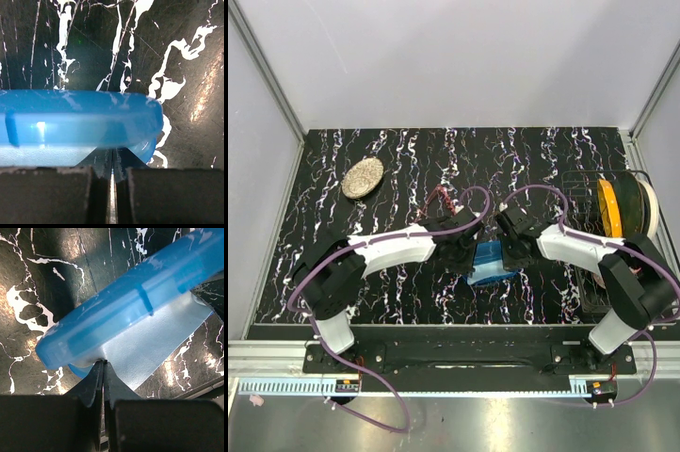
Please compute the straight-line distance between the point at (43, 262) and the light blue cloth seen at (151, 340). A rough figure will do. Tell me briefly.
About 10 cm.
For this image, is the point at (186, 321) less than 40 cm away from the camera? Yes or no?
Yes.
Tell me how far it is between the point at (191, 254) and the point at (186, 321). A rough figure will do. Tell me briefly.
They're about 8 cm apart.
